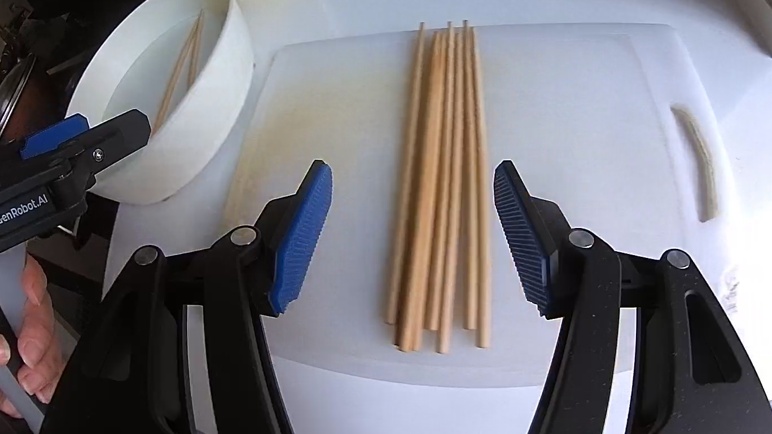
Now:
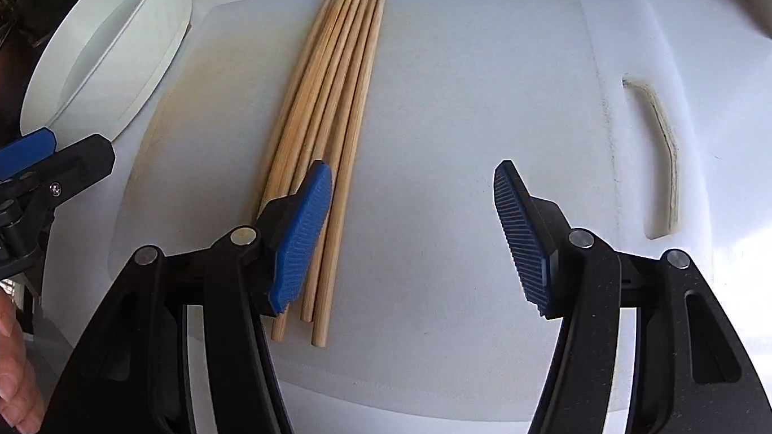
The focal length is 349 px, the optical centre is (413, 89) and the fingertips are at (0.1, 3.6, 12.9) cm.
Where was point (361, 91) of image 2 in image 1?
[481, 132]
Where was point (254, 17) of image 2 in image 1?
[339, 60]
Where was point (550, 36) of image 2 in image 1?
[615, 76]
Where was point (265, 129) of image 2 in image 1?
[391, 171]
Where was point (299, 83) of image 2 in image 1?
[419, 127]
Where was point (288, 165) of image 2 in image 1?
[430, 202]
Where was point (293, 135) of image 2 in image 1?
[429, 175]
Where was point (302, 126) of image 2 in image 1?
[434, 167]
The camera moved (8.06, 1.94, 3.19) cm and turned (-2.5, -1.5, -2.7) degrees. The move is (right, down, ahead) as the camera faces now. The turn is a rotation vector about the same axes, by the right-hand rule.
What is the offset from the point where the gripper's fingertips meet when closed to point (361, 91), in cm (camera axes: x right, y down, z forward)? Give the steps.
In image 1: (481, 132)
Lens distortion: small
Corrected for the turn = (481, 132) rotated by (2.5, 1.5, 2.7) degrees = (488, 120)
Disparity in x = 488 - 361 = 127 px
Pixels from centre = 488 - 413 = 75 px
Depth = (focal length · move right - pixels from centre · move ahead) / disparity = (349 · 8.06 - 75 · 3.19) / 127 = (2812.94 - 239.25) / 127 = 2573.69 / 127 = 20.3 cm
Right of the camera = (x - centre x) · depth / focal length = (361 - 413) · 20.3 / 349 = -3.0 cm
Down from the camera = (y - centre y) · depth / focal length = (91 - 89) · 20.3 / 349 = 0.1 cm
From the fingertips = (right, down, depth) - fingertips = (-3.0, 0.1, 20.3) - (0.1, 3.6, 12.9) = (-3.1, -3.5, 7.4) cm
Between the fingers? no
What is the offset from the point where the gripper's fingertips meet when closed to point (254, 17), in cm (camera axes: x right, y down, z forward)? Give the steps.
In image 1: (339, 60)
Lens distortion: too large to triangulate
Depth ≈ 27.5 cm
Right of the camera ≈ -13.7 cm
Down from the camera ≈ -6.2 cm
From the fingertips = (right, down, depth) - fingertips = (-13.7, -6.2, 27.5) - (0.1, 3.6, 12.9) = (-13.8, -9.8, 14.6) cm
Between the fingers? no
